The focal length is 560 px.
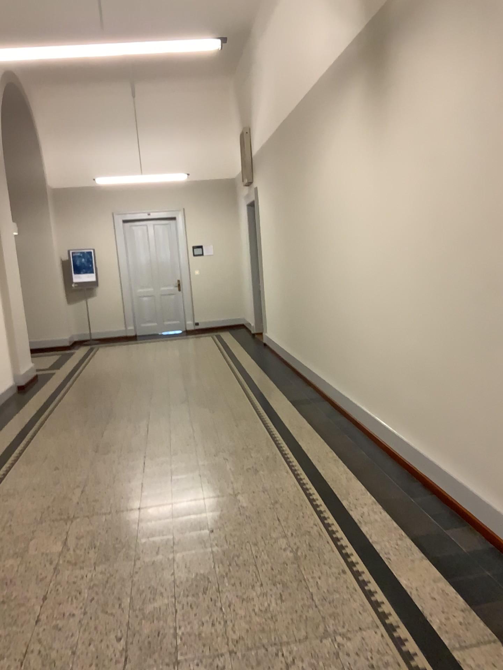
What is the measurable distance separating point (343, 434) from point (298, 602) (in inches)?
88.7

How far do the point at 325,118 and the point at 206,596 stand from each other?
396 centimetres

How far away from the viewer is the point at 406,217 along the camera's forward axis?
348cm

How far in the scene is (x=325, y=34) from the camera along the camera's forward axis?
15.0ft

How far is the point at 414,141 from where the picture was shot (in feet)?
10.7

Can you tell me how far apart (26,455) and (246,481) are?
1.96 metres

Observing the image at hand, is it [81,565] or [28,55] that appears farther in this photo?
[28,55]

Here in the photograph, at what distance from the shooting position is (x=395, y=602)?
2.38 m

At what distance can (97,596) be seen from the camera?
2576mm

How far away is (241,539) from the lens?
3.00m

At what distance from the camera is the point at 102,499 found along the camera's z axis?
3625 millimetres

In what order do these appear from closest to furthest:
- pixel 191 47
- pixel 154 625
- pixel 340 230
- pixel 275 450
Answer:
1. pixel 154 625
2. pixel 191 47
3. pixel 275 450
4. pixel 340 230

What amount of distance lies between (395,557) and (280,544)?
58 centimetres

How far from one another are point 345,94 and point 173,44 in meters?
1.47

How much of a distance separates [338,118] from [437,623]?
3713 mm

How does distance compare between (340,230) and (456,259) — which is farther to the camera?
(340,230)

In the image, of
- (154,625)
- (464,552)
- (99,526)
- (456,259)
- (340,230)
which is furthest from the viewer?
(340,230)

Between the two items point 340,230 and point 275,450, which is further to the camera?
point 340,230

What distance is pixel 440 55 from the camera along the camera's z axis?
114 inches

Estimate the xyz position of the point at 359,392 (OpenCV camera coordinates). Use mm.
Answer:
(910, 545, 4699)

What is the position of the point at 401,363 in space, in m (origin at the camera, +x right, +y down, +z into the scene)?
(1.01, 0.24, 3.77)

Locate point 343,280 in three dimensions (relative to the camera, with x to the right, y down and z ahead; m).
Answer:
(0.80, -0.41, 4.85)

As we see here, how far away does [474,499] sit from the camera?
293cm
